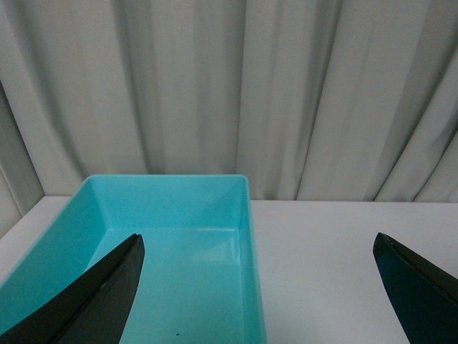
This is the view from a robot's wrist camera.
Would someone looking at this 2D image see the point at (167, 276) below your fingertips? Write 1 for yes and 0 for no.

1.

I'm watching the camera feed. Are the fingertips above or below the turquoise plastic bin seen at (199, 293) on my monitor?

The fingertips appear above the turquoise plastic bin seen at (199, 293) in the photo.

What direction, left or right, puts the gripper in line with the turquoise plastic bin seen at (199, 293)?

Left for the turquoise plastic bin.

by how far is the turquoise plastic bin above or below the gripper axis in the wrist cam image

Just 25.0 centimeters down.

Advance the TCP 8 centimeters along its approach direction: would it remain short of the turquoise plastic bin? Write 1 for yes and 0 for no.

1

